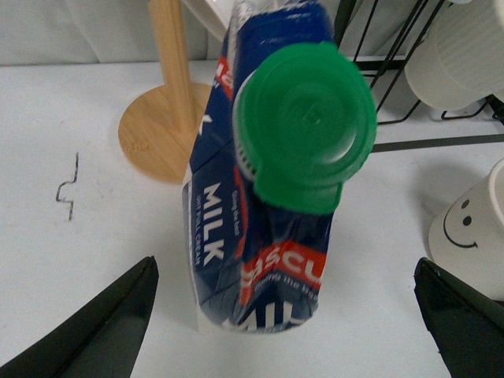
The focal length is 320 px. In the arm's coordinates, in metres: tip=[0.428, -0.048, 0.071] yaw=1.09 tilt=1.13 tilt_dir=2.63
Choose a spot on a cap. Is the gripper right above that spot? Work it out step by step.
Cap: at (304, 126)
Where the gripper would land: (279, 260)
Error right in the image ≈ -0.004 m
Error up in the image ≈ 0.006 m
Image right, in the arm's axes = (cos(yaw), sin(yaw)) = (cos(1.09), sin(1.09)) = (0.462, 0.887)
Image up, in the arm's axes = (-sin(yaw), cos(yaw)) = (-0.887, 0.462)
Move = error right × image right + error up × image up = -0.004 × (0.462, 0.887) + 0.006 × (-0.887, 0.462) = (-0.007, -0.001) m
New position = tip + move = (0.428, -0.048) + (-0.007, -0.001) = (0.421, -0.049) m
Distance to move = √((-0.007)² + (-0.001)²) = 0.007 m
Lined up (within 0.02 m)? 0.007 < 0.02, so yes
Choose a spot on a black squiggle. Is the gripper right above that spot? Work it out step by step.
Black squiggle: at (75, 171)
Where the gripper would land: (279, 260)
Error right in the image ≈ -0.162 m
Error up in the image ≈ 0.141 m
Image right, in the arm's axes = (cos(yaw), sin(yaw)) = (cos(1.09), sin(1.09)) = (0.462, 0.887)
Image up, in the arm's axes = (-sin(yaw), cos(yaw)) = (-0.887, 0.462)
Move = error right × image right + error up × image up = -0.162 × (0.462, 0.887) + 0.141 × (-0.887, 0.462) = (-0.200, -0.079) m
New position = tip + move = (0.428, -0.048) + (-0.200, -0.079) = (0.228, -0.127) m
Distance to move = √((-0.200)² + (-0.079)²) = 0.215 m
Lined up (within 0.02 m)? 0.215 ≥ 0.02, so no
